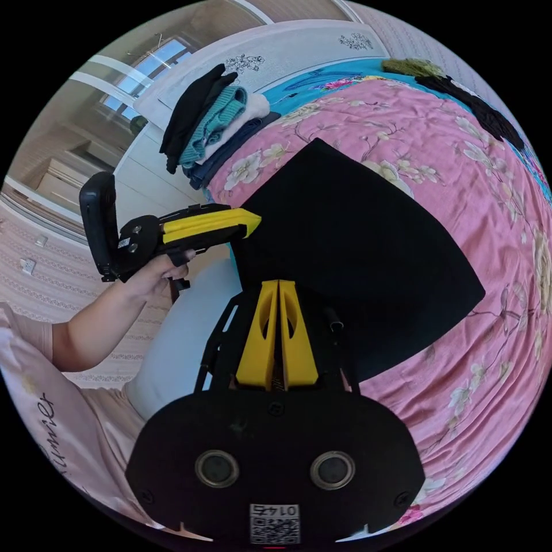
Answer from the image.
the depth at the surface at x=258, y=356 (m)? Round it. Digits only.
0.07
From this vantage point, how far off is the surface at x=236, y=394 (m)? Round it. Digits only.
0.05
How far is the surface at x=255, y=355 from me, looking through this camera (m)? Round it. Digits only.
0.07
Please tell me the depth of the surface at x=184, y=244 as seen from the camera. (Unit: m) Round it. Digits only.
0.13
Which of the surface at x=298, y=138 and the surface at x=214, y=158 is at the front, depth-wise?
surface at x=298, y=138
